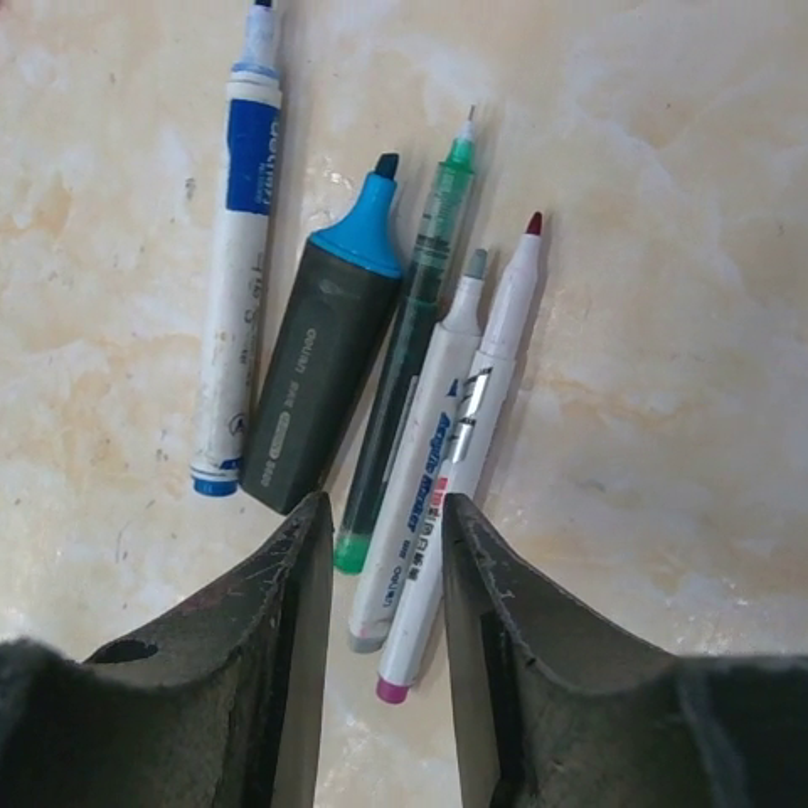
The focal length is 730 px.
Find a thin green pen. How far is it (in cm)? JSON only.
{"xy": [409, 337], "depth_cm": 18.1}
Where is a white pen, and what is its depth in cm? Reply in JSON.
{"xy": [494, 362], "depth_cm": 17.6}
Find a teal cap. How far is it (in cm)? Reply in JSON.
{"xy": [356, 239], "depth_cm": 17.8}
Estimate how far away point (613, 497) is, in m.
0.175
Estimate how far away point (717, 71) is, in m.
0.153
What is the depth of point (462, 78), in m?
0.176
